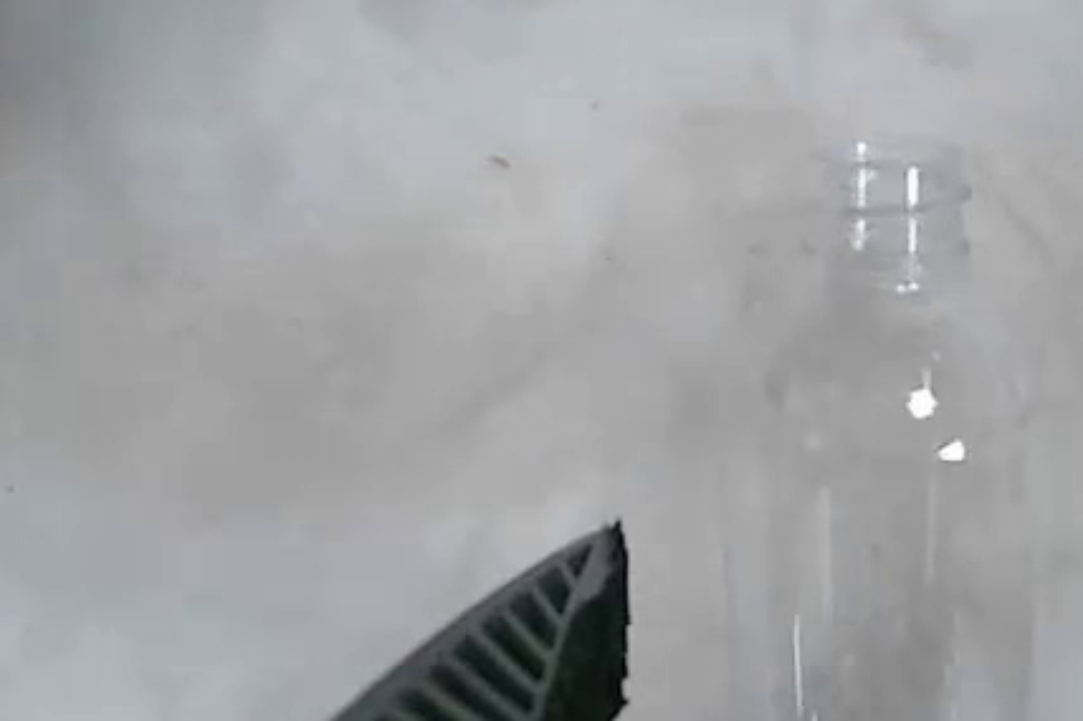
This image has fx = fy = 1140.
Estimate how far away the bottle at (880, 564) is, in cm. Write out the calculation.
Actual size ~ 4.7 cm
Edges: (729, 569), (1028, 560)
Apparent size = sqrt((1028 - 729)**2 + (569 - 560)**2) = 299 px
Distance from the camera = focal length * actual size / apparent size = 1140 * 4.7 / 299 = 17.9 cm
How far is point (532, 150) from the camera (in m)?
0.165
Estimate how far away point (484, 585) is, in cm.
19.0
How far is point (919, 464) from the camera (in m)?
0.173
